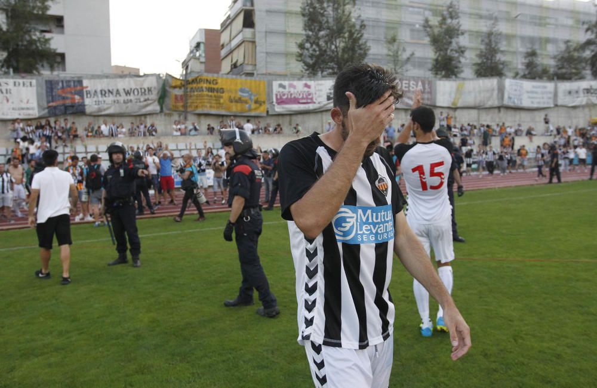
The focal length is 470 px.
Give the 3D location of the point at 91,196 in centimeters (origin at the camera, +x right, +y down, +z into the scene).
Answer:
(-576, 7, 1299)

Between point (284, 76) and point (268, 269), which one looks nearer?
point (268, 269)

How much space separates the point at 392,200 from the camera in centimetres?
231

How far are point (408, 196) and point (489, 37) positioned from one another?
176 ft

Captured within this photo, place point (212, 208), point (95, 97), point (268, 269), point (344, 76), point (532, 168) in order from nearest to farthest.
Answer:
1. point (344, 76)
2. point (268, 269)
3. point (212, 208)
4. point (95, 97)
5. point (532, 168)

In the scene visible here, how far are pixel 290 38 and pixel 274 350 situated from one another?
4964cm

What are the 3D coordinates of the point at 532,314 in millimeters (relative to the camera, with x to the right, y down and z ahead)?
(2596, 1343, 5180)

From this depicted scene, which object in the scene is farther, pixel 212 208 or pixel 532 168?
pixel 532 168

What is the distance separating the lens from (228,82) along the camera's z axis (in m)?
29.2

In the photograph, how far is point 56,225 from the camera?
282 inches

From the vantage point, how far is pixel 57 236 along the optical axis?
24.0 ft

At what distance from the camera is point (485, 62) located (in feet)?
171

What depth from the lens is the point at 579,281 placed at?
6.34 m

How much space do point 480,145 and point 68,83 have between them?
1017 inches

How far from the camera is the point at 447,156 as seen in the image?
470 centimetres

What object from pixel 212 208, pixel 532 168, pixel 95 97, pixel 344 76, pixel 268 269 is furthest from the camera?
pixel 532 168

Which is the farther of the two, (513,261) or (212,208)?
(212,208)

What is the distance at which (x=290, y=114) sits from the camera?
3145cm

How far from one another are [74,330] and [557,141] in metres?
37.8

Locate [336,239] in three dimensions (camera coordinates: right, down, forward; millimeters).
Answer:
(167, 198, 2051)

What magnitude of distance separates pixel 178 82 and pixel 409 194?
25446 mm

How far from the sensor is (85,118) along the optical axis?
87.7ft

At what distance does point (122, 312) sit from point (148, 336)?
999 millimetres
